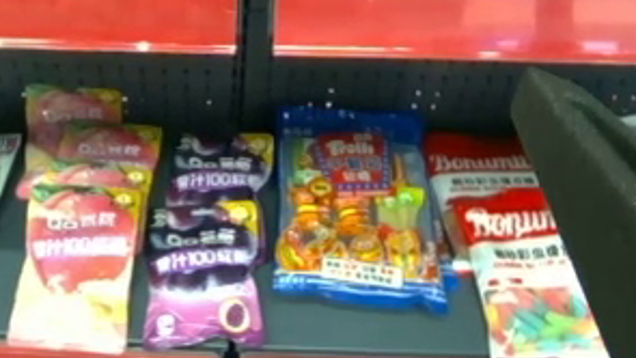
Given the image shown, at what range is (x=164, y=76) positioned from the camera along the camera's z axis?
2.516 feet

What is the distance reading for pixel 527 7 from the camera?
1.192 feet

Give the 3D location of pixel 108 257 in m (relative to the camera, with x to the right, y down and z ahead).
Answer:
(-0.194, 0.074, 0.653)

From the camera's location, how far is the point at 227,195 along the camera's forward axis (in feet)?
2.383

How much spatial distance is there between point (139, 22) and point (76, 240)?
1.204 ft

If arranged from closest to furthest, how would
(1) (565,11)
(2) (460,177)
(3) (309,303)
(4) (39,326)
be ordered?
(1) (565,11) → (4) (39,326) → (3) (309,303) → (2) (460,177)

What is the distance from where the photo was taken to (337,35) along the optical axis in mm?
356

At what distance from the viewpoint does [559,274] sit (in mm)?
713

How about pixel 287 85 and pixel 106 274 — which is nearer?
pixel 106 274

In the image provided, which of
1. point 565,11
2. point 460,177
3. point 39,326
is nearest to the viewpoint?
point 565,11

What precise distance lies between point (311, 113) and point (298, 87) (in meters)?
0.032

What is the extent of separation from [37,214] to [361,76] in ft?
1.234

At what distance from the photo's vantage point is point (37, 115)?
0.763 meters

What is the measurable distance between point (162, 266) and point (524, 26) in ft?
1.379

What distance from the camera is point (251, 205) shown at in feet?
2.363

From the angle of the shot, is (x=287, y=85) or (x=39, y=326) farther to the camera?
(x=287, y=85)

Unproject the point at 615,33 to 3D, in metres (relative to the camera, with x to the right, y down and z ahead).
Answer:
(0.144, -0.073, 0.375)

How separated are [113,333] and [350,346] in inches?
8.35

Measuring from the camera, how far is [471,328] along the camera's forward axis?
693mm

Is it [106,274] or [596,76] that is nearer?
[106,274]

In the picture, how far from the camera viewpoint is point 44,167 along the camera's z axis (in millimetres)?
725

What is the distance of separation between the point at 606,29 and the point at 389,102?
0.455 m

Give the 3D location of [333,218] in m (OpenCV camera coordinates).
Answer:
(0.014, 0.038, 0.708)
